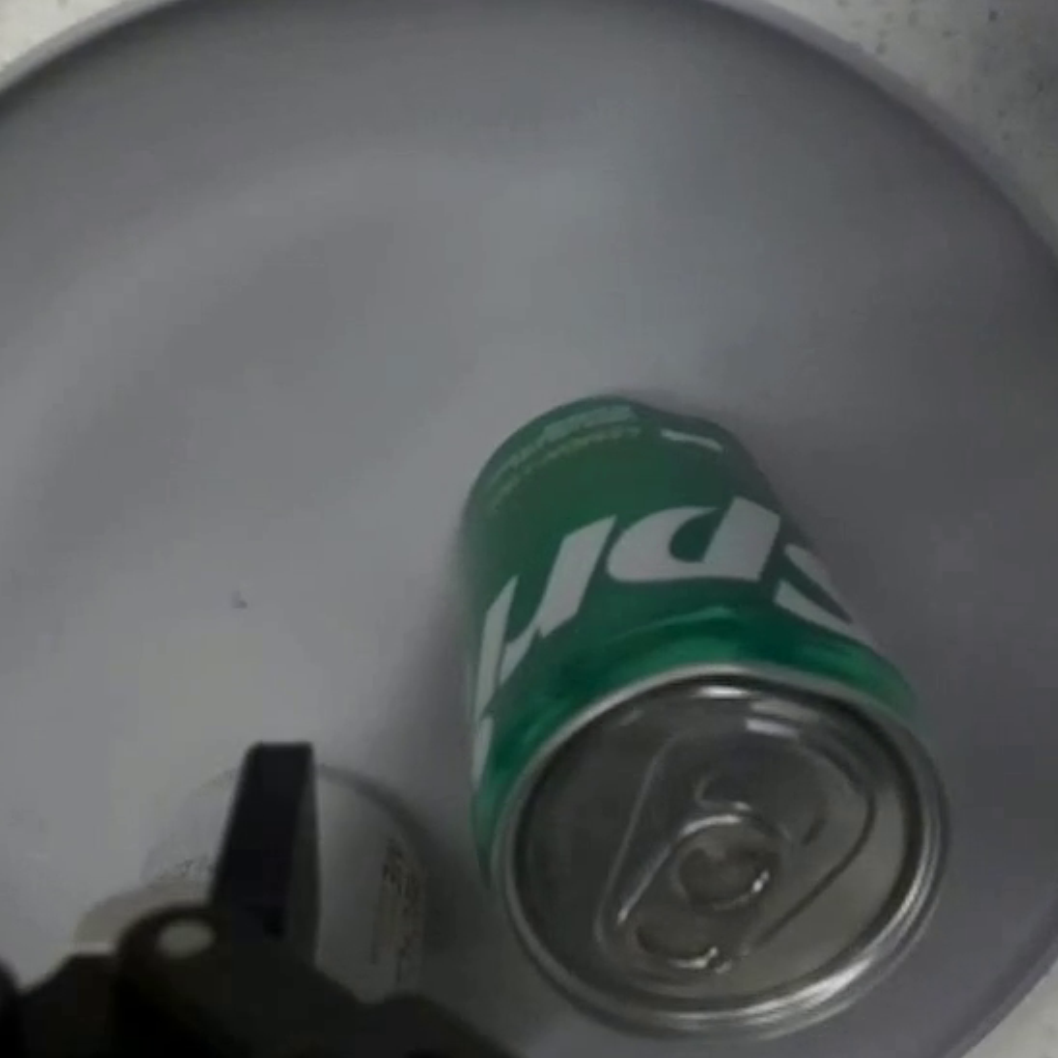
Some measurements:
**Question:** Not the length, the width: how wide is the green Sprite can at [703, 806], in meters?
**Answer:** Approximately 0.051 meters

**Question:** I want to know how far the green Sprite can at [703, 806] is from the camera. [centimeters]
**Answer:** Approximately 16.1 centimeters

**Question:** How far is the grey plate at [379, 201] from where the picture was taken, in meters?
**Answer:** Approximately 0.233 meters

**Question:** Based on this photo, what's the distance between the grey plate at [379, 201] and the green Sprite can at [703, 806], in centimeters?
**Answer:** Approximately 12.3 centimeters

